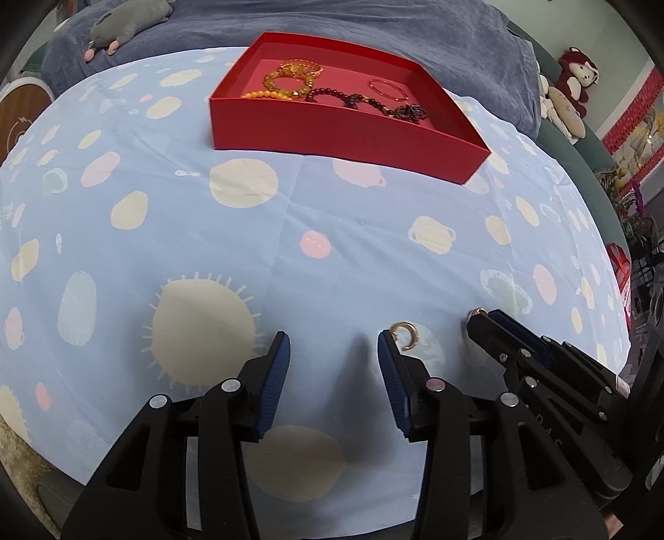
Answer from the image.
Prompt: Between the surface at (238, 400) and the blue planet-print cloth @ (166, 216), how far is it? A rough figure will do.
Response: About 0.13 metres

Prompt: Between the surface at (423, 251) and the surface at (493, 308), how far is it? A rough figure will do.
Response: About 0.07 metres

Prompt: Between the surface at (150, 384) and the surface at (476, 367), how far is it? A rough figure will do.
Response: About 0.20 metres

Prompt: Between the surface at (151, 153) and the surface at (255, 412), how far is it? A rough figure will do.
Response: About 0.22 metres

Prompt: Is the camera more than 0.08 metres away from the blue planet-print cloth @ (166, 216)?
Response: Yes

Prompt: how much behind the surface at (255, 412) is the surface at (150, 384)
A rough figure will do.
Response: About 0.03 metres

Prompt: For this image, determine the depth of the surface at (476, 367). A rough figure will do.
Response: About 0.15 metres

